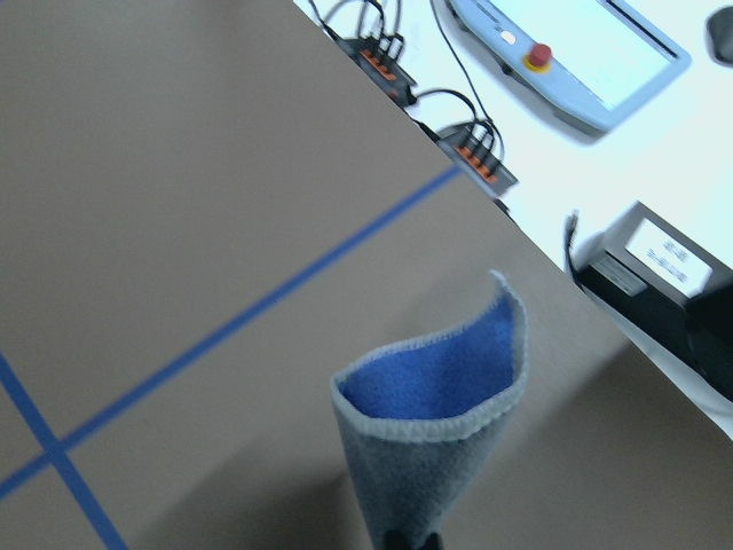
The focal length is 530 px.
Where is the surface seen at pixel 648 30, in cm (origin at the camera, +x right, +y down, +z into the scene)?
(37.0, -32.0, 69.4)

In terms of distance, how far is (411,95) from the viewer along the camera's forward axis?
61.5 centimetres

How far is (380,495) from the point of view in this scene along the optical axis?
0.151 m

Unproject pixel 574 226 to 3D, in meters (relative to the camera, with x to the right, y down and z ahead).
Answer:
(0.228, -0.052, 0.586)

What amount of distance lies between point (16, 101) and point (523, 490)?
54.7 centimetres

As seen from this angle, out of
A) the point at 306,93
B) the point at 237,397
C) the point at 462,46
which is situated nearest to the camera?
the point at 237,397

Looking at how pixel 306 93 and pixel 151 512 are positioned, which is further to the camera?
pixel 306 93

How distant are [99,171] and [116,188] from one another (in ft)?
0.078

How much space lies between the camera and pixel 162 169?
1.543 feet

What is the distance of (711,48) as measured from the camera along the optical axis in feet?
2.394

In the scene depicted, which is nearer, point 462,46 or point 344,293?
point 344,293

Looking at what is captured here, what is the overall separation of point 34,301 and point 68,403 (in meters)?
0.087

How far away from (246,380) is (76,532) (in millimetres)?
145

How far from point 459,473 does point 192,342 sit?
12.02 inches

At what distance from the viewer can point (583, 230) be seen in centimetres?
59.1

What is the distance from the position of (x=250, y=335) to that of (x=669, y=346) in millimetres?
404

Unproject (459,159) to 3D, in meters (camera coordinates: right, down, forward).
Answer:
(0.100, -0.124, 0.579)

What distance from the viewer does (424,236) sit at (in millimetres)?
476

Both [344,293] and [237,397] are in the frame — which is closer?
[237,397]

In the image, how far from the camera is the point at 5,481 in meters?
0.353

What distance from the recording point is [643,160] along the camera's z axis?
636mm

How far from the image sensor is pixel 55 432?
370mm

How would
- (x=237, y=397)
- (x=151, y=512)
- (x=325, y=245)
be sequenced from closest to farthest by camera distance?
(x=151, y=512) → (x=237, y=397) → (x=325, y=245)
